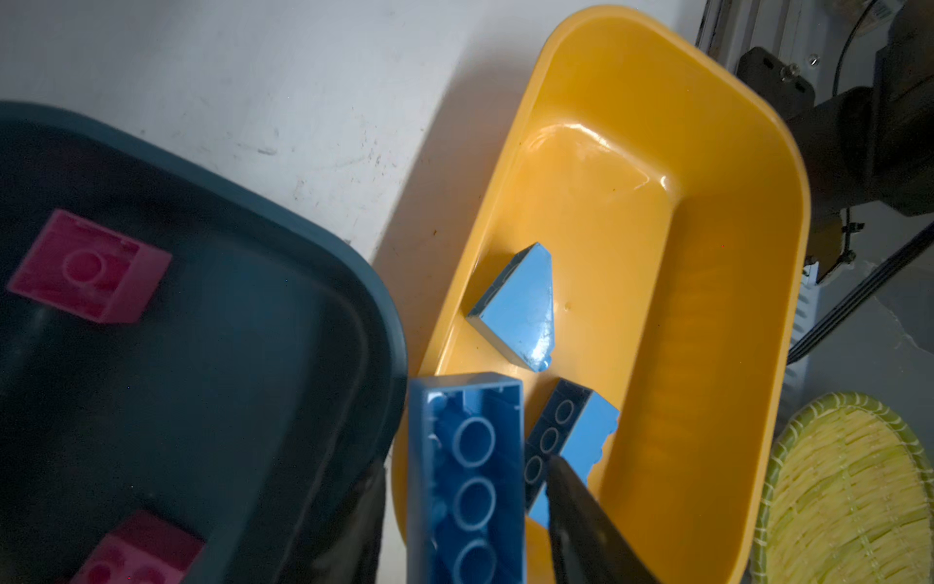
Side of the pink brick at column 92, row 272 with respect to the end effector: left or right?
Left
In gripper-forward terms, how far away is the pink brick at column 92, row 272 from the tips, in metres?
About 0.056 m
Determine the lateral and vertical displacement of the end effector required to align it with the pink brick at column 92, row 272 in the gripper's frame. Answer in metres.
Left by 0.144 m and up by 0.034 m
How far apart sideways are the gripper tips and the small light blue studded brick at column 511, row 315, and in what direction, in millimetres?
Right by 23 mm
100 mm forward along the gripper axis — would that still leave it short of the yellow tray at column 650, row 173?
Yep
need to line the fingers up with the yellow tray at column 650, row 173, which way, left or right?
Right
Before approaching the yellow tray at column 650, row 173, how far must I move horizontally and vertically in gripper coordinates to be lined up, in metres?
Right by 0.127 m and up by 0.051 m
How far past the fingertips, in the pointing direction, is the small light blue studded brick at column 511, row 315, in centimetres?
About 7.4 cm
